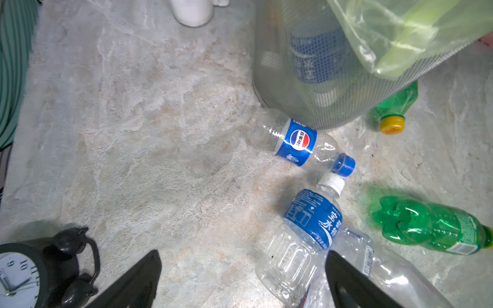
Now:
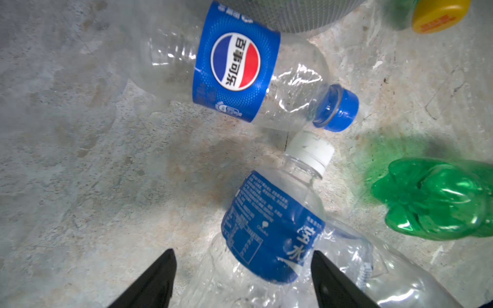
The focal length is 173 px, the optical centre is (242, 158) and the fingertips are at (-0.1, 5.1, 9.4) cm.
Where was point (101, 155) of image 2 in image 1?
[221, 175]
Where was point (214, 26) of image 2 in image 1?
[292, 127]
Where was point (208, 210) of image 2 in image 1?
[271, 214]
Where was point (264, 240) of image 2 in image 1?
[312, 215]
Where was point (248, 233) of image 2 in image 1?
[303, 212]
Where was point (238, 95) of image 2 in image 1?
[299, 152]
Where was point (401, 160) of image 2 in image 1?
[386, 196]
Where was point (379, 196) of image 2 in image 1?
[377, 220]
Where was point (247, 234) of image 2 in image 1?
[303, 213]
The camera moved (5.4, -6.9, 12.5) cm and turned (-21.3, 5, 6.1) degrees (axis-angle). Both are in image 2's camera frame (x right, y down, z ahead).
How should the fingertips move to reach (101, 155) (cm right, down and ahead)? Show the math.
Match in image 1: (221, 175)
Lens distortion: small
Corrected for the turn = (221, 175) rotated by (21.3, -5, -6.1) degrees = (203, 112)
Parallax in x = 203 - 101 = 102 px
Pixels from centre = 203 - 242 = -39 px
Depth = (focal length × move right - pixels from centre × move ahead) / parallax = (173 × 5.4 - (-39) × 12.5) / 102 = (934.2 - (-487.5)) / 102 = 1421.7 / 102 = 13.9 cm
Right of the camera = (x - centre x) × depth / focal length = (101 - 242) × 13.9 / 173 = -11.3 cm
Down from the camera = (y - centre y) × depth / focal length = (155 - 158) × 13.9 / 173 = -0.2 cm
From the fingertips = (right, down, depth) - fingertips = (-11.3, -0.2, 13.9) - (-0.1, 5.1, 9.4) = (-11.2, -5.3, 4.5) cm
Is that point where the fingertips would close? no
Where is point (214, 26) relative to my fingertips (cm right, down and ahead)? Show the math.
Match in image 1: (292, 127)
Lens distortion: small
Corrected for the turn = (292, 127) rotated by (21.3, -5, -6.1) degrees = (275, 48)
Parallax in x = 275 - 214 = 61 px
Pixels from centre = 275 - 242 = 33 px
Depth = (focal length × move right - pixels from centre × move ahead) / parallax = (173 × 5.4 - 33 × 12.5) / 61 = (934.2 - 412.5) / 61 = 521.7 / 61 = 8.6 cm
Right of the camera ≈ -1.4 cm
Down from the camera ≈ -6.1 cm
From the fingertips = (right, down, depth) - fingertips = (-1.4, -6.1, 8.6) - (-0.1, 5.1, 9.4) = (-1.3, -11.2, -0.8) cm
Is that point where the fingertips would close? no
